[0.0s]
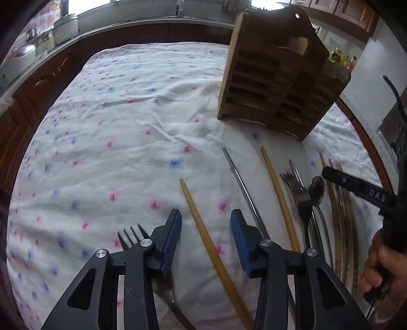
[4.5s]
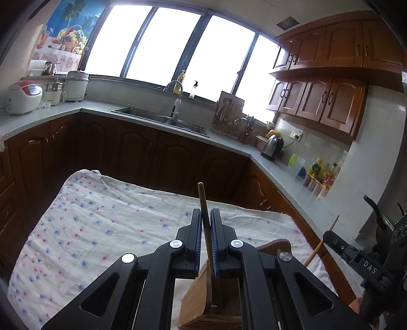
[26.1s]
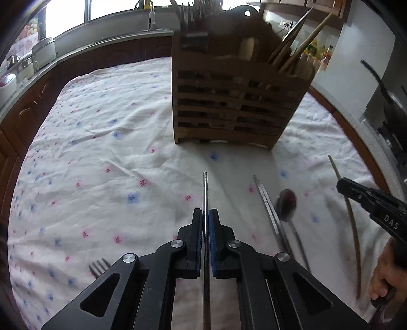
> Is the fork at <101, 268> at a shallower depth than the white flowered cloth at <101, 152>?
yes
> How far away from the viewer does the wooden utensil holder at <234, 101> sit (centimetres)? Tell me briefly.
I'd estimate 15.1 centimetres.
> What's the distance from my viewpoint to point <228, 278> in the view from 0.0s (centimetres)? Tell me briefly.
About 10.5 centimetres from the camera.
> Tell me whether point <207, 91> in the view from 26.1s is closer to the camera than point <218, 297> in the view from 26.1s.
no
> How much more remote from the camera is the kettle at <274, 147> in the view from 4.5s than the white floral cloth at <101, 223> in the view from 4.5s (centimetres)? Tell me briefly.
Estimated 98.6 centimetres.
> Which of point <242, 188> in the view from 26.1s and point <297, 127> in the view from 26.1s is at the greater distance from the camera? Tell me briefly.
point <297, 127> in the view from 26.1s
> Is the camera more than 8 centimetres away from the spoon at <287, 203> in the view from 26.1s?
yes
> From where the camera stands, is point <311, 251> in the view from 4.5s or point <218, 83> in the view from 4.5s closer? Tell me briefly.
Point <311, 251> in the view from 4.5s sits closer.
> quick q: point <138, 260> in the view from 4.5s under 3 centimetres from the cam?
no
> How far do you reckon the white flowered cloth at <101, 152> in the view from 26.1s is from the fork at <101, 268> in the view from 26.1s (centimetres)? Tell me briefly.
They're about 14.2 centimetres apart.
